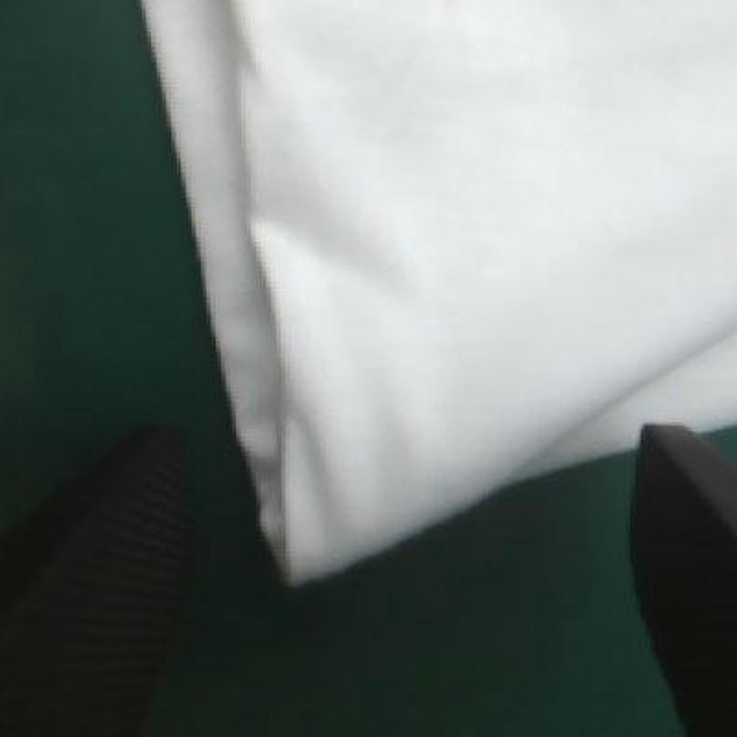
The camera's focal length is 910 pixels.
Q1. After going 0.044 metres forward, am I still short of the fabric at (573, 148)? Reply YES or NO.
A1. NO

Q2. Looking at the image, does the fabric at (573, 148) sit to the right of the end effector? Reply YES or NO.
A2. YES

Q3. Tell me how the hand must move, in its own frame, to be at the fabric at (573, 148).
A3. right 0.023 metres; up 0.039 metres; forward 0.027 metres

